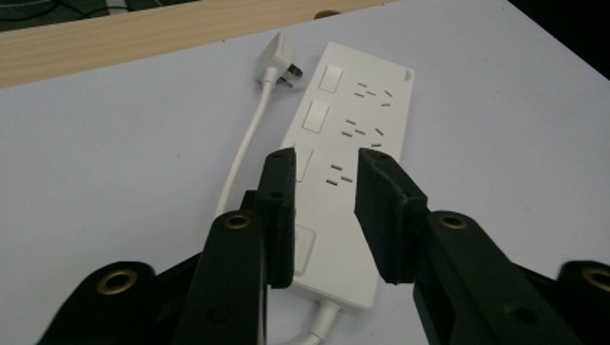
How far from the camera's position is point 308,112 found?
23.9 centimetres

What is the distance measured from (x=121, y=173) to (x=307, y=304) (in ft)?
0.51

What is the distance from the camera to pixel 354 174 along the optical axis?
8.53 inches

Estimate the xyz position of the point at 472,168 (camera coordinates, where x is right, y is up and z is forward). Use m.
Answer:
(0.143, 0.003, 0.265)

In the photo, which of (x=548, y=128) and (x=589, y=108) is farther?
(x=589, y=108)

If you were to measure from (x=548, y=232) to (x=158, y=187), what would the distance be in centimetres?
30.0

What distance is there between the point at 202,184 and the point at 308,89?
0.11m

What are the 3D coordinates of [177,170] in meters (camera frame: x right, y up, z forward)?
(-0.093, 0.002, 0.228)

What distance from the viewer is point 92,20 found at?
0.33 m

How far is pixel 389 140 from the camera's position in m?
0.24

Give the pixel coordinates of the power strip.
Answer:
[350,166]

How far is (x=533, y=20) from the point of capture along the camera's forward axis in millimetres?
414

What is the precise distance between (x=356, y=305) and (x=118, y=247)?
5.89 inches

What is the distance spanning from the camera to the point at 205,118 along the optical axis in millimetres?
254

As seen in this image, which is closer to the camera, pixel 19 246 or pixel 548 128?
pixel 19 246

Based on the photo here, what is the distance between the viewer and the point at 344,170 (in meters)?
0.22

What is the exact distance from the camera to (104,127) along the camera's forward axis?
237 millimetres

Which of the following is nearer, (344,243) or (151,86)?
(344,243)
